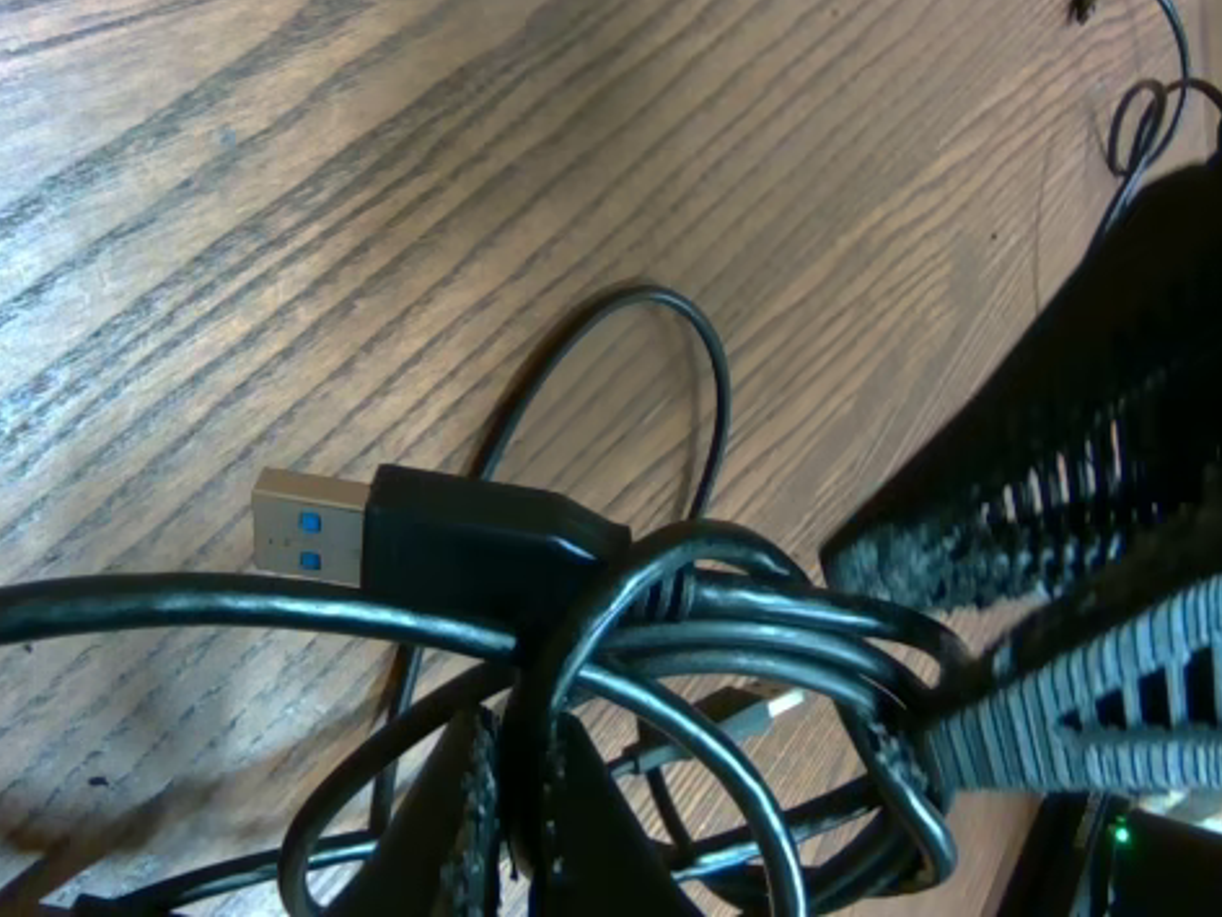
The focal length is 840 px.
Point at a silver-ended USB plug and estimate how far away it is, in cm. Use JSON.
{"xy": [309, 506], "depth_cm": 9.2}
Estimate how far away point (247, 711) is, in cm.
15.0
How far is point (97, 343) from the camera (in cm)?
13.0
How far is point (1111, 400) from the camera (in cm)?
12.1
